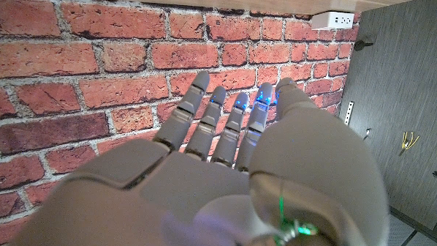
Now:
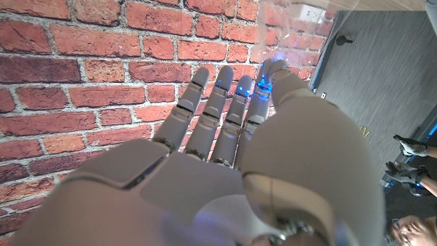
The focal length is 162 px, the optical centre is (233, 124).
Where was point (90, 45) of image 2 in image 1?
[118, 95]
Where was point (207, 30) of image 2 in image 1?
[233, 58]
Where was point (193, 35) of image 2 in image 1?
[219, 65]
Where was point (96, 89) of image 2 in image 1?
[125, 140]
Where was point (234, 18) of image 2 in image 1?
[260, 40]
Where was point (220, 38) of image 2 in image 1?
[248, 63]
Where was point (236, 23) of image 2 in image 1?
[262, 45]
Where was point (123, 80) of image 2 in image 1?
[151, 126]
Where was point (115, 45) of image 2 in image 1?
[142, 89]
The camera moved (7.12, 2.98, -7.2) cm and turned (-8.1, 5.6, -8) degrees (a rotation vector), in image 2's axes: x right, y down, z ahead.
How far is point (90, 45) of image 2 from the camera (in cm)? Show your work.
Same point in image 1: (118, 95)
Lens distortion: small, but non-square pixels can throw off triangulation
Depth by eye ≈ 41.6 cm
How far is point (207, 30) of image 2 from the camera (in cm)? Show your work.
Same point in image 1: (233, 58)
Lens distortion: small, but non-square pixels can throw off triangulation
Depth by eye ≈ 54.0 cm
